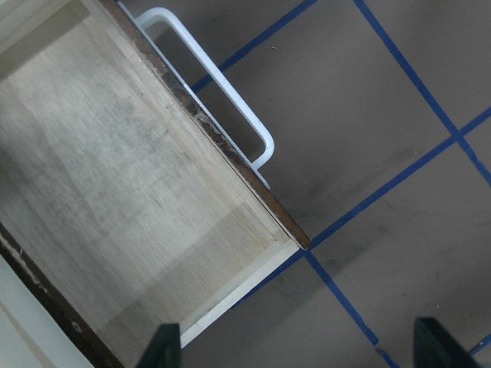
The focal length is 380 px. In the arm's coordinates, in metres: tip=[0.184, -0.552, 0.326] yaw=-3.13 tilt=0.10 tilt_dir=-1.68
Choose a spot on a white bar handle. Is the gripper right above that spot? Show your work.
White bar handle: at (157, 14)
Spot straight below the gripper: (280, 255)
Offset right in the picture: about -0.100 m
Offset up in the picture: about 0.209 m
Picture right, in the arm's axes = (cos(yaw), sin(yaw)) = (cos(-3.13), sin(-3.13)) = (-1.000, -0.012)
Picture up, in the arm's axes = (-sin(yaw), cos(yaw)) = (0.012, -1.000)
Move = offset right * picture right + offset up * picture up = -0.100 * (-1.000, -0.012) + 0.209 * (0.012, -1.000) = (0.103, -0.208) m
Target = tip + move = (0.184, -0.552) + (0.103, -0.208) = (0.287, -0.760) m
Distance to move = sqrt(0.103^2 + (-0.208)^2) = 0.232 m
Lined up (within 0.02 m)? 0.232 >= 0.02, so no
